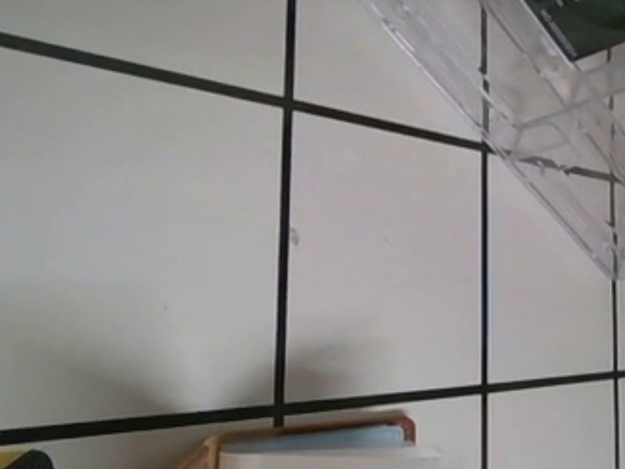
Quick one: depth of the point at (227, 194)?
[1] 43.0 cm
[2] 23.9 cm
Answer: [2]
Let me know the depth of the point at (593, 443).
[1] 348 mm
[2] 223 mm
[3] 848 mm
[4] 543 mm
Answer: [1]
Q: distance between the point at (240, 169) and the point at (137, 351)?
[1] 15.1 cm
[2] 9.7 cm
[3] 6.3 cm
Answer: [3]
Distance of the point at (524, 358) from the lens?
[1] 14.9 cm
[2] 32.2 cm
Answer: [2]
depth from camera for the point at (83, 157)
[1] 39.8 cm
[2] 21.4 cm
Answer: [2]
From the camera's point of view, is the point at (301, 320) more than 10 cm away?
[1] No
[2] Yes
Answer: [2]
